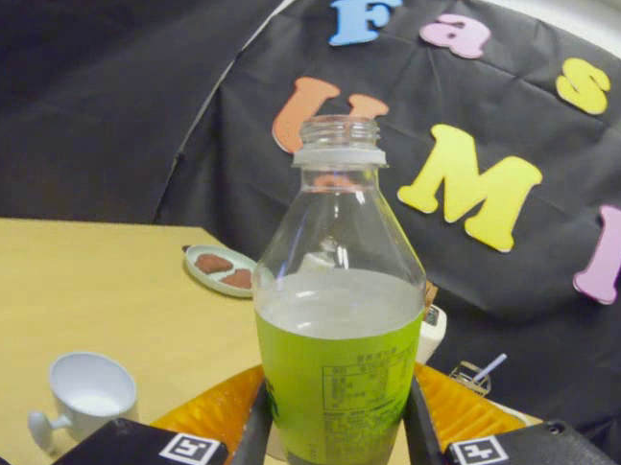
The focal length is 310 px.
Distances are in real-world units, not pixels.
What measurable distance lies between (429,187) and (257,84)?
0.698 m

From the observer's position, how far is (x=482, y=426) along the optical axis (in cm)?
7.0

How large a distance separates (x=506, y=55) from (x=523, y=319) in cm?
93.0

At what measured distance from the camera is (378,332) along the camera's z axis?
3.40 inches

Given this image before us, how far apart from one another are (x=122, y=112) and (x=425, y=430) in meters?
1.114

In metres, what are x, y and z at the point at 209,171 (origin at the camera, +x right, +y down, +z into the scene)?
(-0.342, -0.237, 0.987)

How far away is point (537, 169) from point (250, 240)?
2.780ft

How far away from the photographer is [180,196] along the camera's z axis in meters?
1.035

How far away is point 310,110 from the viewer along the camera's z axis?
876mm

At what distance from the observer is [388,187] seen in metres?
0.794

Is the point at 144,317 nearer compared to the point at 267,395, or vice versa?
the point at 267,395

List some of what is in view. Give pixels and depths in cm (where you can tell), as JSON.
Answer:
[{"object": "white handled cup", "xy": [89, 390]}, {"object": "yellow table", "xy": [56, 285]}, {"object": "orange ribbed coaster", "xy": [209, 409], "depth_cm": 9.1}]

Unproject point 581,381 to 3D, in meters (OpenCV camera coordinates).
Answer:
(0.736, 0.473, 0.495)

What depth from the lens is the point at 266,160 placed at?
90.0 centimetres

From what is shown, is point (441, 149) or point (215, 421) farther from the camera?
point (441, 149)

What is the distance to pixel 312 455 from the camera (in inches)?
3.93

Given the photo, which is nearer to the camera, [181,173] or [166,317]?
[166,317]

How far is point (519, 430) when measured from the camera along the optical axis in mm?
55
